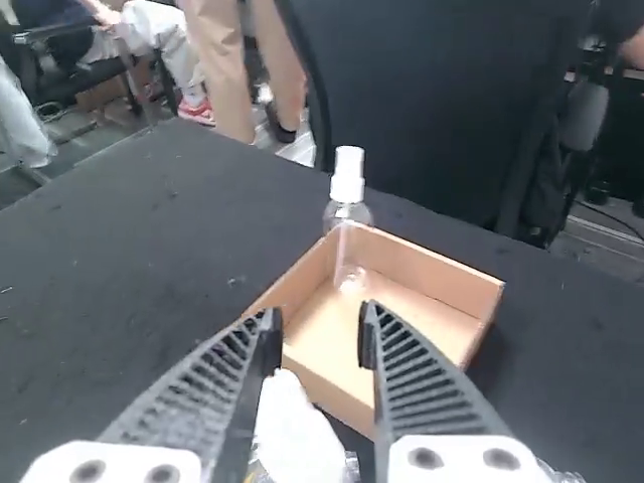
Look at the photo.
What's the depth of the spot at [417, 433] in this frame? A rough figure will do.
8 centimeters

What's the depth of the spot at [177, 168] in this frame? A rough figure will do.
57 centimeters

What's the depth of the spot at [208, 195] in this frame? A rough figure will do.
53 centimeters

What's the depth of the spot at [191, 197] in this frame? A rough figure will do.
53 centimeters

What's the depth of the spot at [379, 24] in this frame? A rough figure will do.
53 centimeters

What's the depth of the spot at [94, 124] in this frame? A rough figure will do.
200 centimeters

